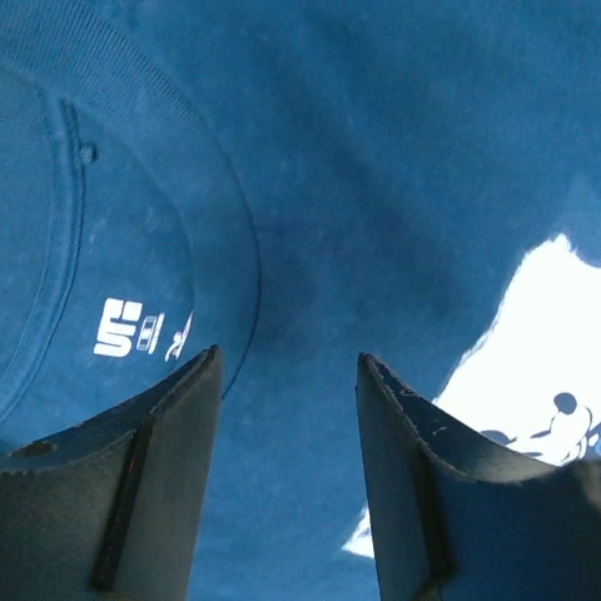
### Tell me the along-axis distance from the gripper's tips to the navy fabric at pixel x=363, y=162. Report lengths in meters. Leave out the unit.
0.051

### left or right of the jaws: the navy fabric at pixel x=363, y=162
right

